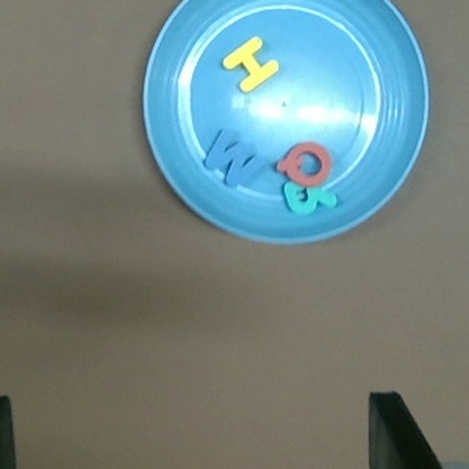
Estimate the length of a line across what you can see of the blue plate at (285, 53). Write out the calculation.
Physical size ≈ 19.5 cm
Opposite edges: (144, 100), (427, 100)
Size in the image = 427 − 144 = 283 px
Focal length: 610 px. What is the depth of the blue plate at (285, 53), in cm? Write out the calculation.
Distance = focal length × physical size ÷ size in the image = 610 × 19.5 ÷ 283 = 42.0 cm
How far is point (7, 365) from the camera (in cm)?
44.3
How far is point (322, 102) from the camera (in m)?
0.44
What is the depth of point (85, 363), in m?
0.44
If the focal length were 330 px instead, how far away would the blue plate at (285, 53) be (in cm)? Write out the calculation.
Distance = focal length × physical size ÷ size in the image = 330 × 19.5 ÷ 283 = 22.7 cm
